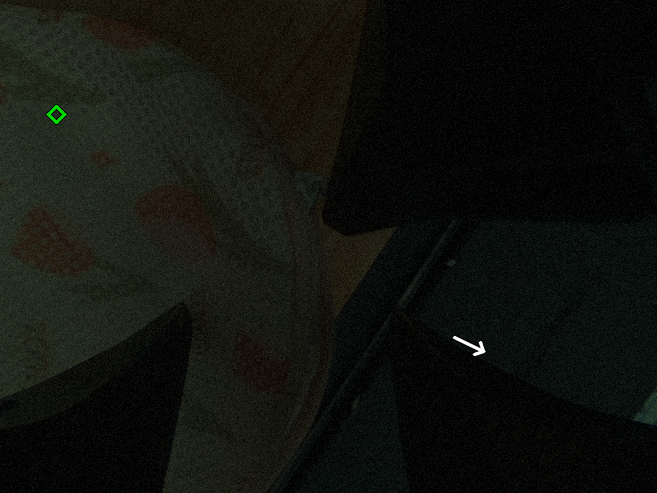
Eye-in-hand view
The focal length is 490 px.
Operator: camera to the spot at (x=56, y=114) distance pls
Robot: 13.3 cm
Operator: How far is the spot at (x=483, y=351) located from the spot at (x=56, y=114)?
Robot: 18.5 cm
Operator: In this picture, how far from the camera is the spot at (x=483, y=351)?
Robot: 21.5 cm
